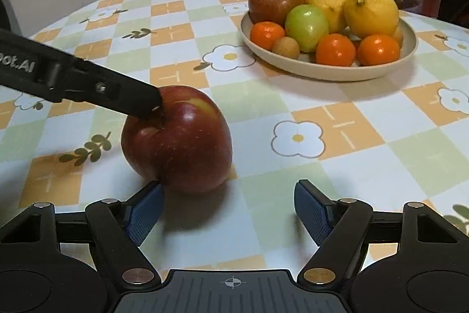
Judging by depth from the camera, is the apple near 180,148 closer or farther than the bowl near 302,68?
closer
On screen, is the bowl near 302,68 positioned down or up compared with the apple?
up
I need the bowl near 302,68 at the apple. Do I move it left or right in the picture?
left
